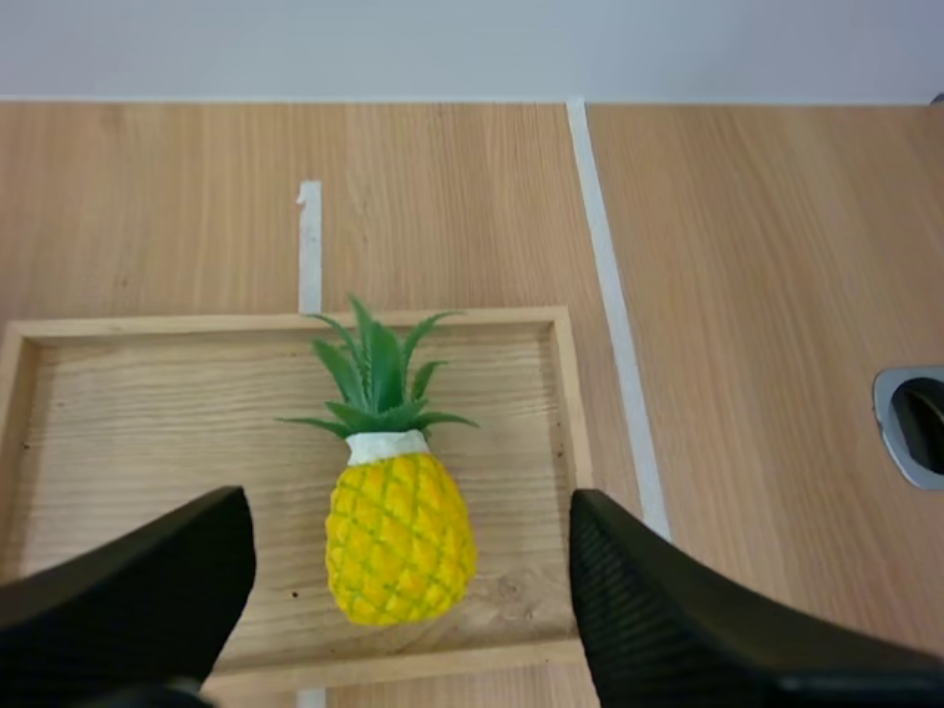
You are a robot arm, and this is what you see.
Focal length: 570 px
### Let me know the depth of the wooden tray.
25.8 cm.

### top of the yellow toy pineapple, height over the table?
It reaches 6.8 cm.

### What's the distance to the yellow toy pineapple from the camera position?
That's 20.0 cm.

